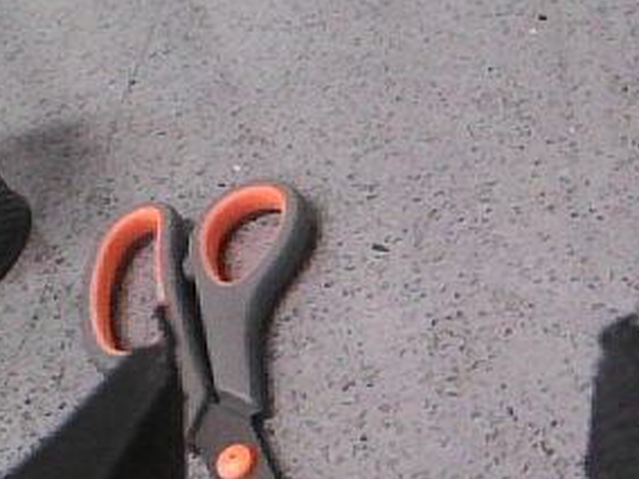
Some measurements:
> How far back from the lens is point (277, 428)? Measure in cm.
31 centimetres
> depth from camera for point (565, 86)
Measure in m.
0.37 metres
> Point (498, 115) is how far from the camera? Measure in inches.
15 inches
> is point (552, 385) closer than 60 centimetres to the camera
yes
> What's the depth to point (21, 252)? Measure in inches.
16 inches
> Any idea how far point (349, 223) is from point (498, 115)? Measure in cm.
6 centimetres
